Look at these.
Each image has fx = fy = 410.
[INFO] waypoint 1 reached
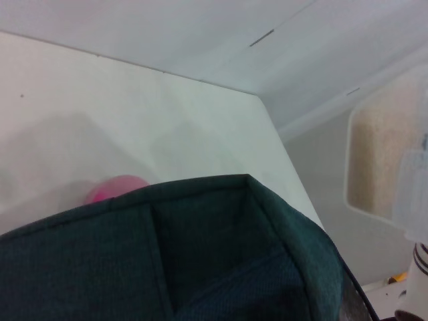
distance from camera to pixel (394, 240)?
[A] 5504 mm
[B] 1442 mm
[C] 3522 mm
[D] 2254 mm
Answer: B
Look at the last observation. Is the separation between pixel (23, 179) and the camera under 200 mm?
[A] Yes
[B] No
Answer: B
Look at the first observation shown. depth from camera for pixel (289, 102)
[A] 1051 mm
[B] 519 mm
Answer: A
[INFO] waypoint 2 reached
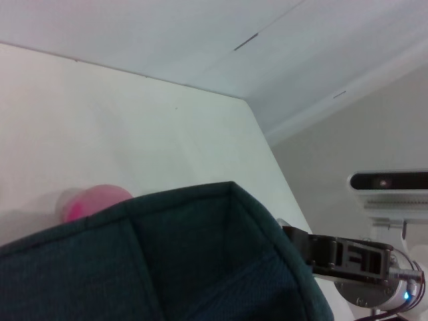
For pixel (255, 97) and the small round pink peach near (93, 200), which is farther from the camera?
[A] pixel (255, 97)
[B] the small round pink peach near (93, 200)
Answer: A
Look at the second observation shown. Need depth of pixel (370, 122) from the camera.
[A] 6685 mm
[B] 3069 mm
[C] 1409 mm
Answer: C
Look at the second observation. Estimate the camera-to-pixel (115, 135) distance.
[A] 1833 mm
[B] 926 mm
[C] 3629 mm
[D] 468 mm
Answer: D
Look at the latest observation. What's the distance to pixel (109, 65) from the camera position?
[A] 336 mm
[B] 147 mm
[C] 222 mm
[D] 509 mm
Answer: D
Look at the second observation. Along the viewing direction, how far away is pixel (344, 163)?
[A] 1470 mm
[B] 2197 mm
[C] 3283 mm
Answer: A
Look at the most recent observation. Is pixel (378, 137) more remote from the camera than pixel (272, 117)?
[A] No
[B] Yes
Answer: B
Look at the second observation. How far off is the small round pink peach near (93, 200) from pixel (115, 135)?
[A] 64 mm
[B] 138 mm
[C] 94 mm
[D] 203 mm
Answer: B
